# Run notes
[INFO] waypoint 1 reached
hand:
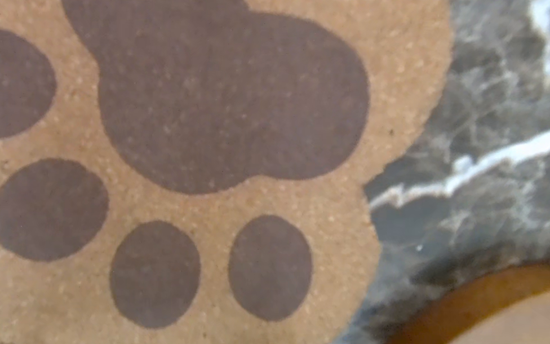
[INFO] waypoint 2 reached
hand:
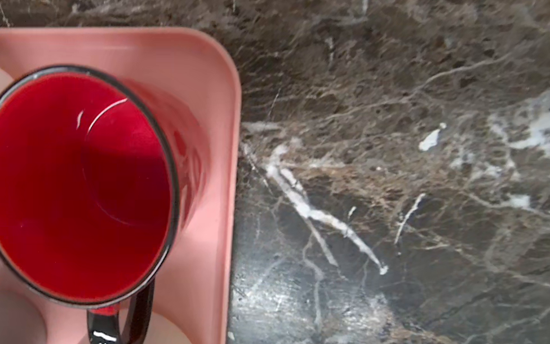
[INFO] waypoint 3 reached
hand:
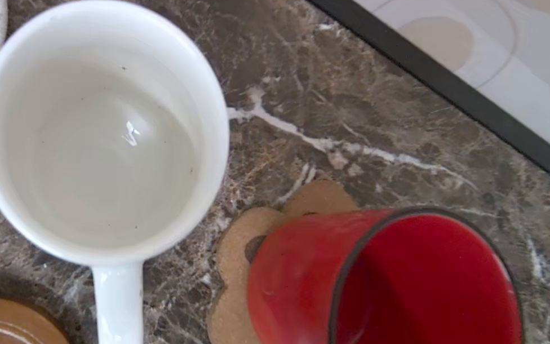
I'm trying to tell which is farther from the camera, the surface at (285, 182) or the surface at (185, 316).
the surface at (285, 182)

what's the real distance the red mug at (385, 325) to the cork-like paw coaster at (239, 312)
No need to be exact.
about 79 millimetres

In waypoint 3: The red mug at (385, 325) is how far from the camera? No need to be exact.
about 231 millimetres

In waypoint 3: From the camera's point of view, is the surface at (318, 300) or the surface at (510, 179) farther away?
the surface at (510, 179)

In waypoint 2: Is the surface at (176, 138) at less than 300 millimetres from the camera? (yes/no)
yes

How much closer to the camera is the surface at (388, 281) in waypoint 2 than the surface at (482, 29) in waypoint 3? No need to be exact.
84 millimetres

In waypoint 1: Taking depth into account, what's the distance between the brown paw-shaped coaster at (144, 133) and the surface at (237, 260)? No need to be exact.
about 33 millimetres

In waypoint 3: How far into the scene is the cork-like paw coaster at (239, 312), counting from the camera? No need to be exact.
about 218 millimetres

